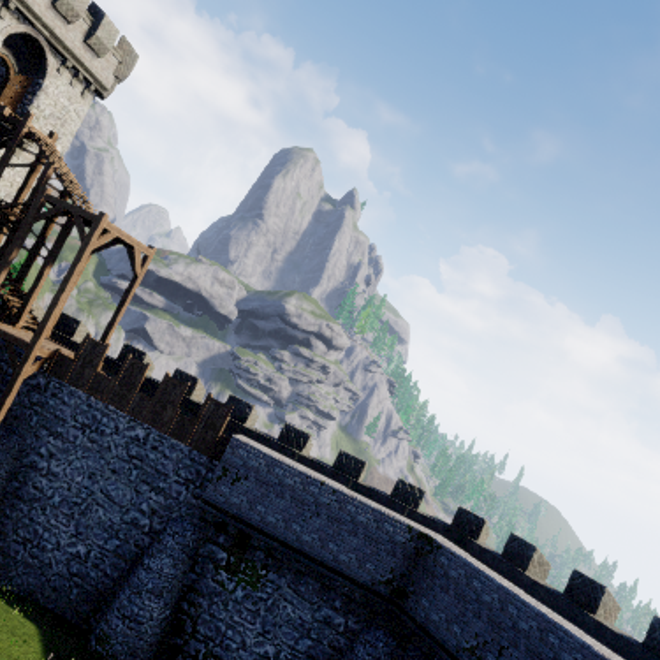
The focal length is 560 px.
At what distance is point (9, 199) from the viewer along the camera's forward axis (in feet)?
105

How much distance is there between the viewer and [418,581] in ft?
61.3

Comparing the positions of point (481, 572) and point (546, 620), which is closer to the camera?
point (546, 620)

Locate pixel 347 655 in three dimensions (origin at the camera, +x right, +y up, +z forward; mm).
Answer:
(669, -11374, 18929)

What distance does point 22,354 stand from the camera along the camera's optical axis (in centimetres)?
2472

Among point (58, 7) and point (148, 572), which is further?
point (58, 7)

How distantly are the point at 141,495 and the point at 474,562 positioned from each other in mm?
12947

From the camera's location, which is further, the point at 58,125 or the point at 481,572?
the point at 58,125

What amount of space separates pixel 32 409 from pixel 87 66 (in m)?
19.4

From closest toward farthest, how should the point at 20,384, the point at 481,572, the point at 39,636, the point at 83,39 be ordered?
the point at 481,572
the point at 39,636
the point at 20,384
the point at 83,39

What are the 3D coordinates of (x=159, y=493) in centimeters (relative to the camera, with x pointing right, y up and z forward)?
(-656, -649, 2219)

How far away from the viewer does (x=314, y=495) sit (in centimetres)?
2042

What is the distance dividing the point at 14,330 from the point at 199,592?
13957 millimetres

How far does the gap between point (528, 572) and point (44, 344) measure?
22248 mm

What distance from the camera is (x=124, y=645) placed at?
773 inches

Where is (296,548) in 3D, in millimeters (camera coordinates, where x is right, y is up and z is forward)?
(-1136, -7980, 20096)

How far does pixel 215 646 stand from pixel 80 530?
705 centimetres

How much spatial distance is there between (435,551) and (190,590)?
31.0 ft

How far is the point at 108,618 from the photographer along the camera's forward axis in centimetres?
2014

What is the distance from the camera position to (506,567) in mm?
20642

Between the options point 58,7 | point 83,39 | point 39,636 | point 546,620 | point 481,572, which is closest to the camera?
point 546,620

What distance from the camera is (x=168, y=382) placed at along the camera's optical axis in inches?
907

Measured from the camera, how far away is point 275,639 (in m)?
20.1
